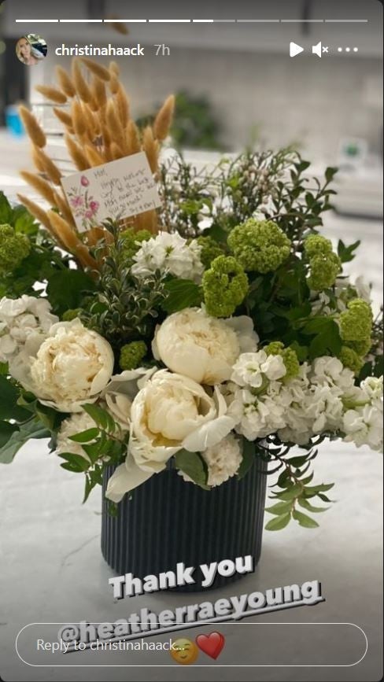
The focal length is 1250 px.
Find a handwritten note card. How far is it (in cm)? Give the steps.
Position in the image: (111, 191)
Edge pixels: (69, 204), (153, 178)
Apparent size = √((153 − 69)² + (204 − 178)²) = 88 px
True size ≈ 8.6 cm
Distance = focal length × true size / apparent size = 1250 × 8.6 / 88 = 122.2 cm
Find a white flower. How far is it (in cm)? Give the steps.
Position in the image: (168, 428)
Edge pixels: (106, 492), (216, 388)
Apparent size = √((216 − 106)² + (492 − 388)²) = 151 px
True size ≈ 12.3 cm
Distance = focal length × true size / apparent size = 1250 × 12.3 / 151 = 101.8 cm
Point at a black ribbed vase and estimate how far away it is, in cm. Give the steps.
Position in the image: (185, 524)
Edge pixels: (101, 541), (262, 510)
Apparent size = √((262 − 101)² + (541 − 510)²) = 164 px
True size ≈ 15.3 cm
Distance = focal length × true size / apparent size = 1250 × 15.3 / 164 = 116.6 cm
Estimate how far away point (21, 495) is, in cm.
133.3
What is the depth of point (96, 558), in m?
1.236
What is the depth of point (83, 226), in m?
1.238
